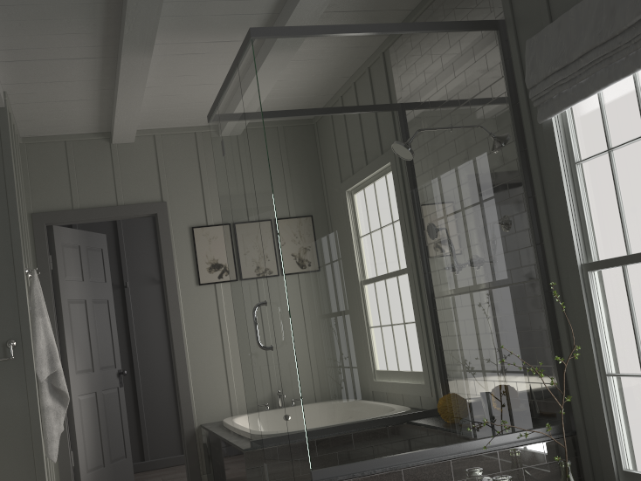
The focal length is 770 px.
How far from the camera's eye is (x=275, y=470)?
372 centimetres

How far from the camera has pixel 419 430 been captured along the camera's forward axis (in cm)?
325

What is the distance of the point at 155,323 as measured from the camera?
279 inches

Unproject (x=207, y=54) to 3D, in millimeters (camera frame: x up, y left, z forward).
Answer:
(1122, 682, 4654)

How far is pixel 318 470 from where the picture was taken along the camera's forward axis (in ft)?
10.1

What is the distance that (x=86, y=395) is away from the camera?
5.82m

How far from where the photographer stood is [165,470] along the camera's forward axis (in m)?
6.74

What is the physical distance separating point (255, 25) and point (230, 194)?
3.31 feet

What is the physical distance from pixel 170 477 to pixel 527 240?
4.11 meters

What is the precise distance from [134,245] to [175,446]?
189 centimetres

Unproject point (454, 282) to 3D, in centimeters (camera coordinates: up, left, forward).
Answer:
(-18, -58, 340)

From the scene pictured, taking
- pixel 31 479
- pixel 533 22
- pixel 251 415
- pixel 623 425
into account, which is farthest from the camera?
pixel 31 479

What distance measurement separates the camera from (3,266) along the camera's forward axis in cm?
460

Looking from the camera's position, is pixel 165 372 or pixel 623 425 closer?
pixel 623 425

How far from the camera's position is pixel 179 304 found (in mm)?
5877

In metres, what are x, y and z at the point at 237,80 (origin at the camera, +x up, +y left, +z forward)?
(0.75, 0.39, 3.62)

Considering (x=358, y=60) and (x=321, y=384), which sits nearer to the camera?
(x=321, y=384)

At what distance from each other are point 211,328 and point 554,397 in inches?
130

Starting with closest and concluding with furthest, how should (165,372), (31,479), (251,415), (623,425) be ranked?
(623,425) < (251,415) < (31,479) < (165,372)

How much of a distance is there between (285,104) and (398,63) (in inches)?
22.5

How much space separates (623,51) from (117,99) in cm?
318

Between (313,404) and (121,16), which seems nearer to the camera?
(313,404)

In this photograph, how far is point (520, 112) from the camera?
3.58m
